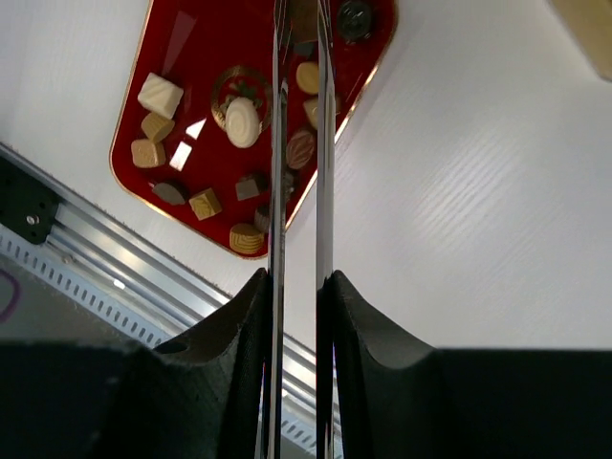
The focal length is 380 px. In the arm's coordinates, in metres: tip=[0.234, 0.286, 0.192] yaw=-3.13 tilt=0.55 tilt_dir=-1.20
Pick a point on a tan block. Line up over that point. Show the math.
Tan block: at (205, 205)
Spot straight below the gripper: (348, 177)
Error right in the picture: about -0.121 m
Error up in the picture: about -0.028 m
Picture right, in the arm's axes = (cos(yaw), sin(yaw)) = (cos(-3.13), sin(-3.13)) = (-1.000, -0.012)
Picture up, in the arm's axes = (-sin(yaw), cos(yaw)) = (0.012, -1.000)
Move = error right * picture right + error up * picture up = -0.121 * (-1.000, -0.012) + (-0.028) * (0.012, -1.000) = (0.121, 0.029) m
New position = tip + move = (0.234, 0.286) + (0.121, 0.029) = (0.355, 0.315) m
Distance to move = sqrt(0.121^2 + 0.029^2) = 0.124 m
Lined up already (within 0.02 m)? 0.124 >= 0.02, so no
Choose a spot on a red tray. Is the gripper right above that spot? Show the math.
Red tray: at (205, 47)
Spot straight below the gripper: (348, 177)
Error right in the picture: about -0.115 m
Error up in the picture: about 0.098 m
Picture right, in the arm's axes = (cos(yaw), sin(yaw)) = (cos(-3.13), sin(-3.13)) = (-1.000, -0.012)
Picture up, in the arm's axes = (-sin(yaw), cos(yaw)) = (0.012, -1.000)
Move = error right * picture right + error up * picture up = -0.115 * (-1.000, -0.012) + 0.098 * (0.012, -1.000) = (0.116, -0.097) m
New position = tip + move = (0.234, 0.286) + (0.116, -0.097) = (0.350, 0.189) m
Distance to move = sqrt(0.116^2 + (-0.097)^2) = 0.151 m
Lined up (within 0.02 m)? 0.151 >= 0.02, so no
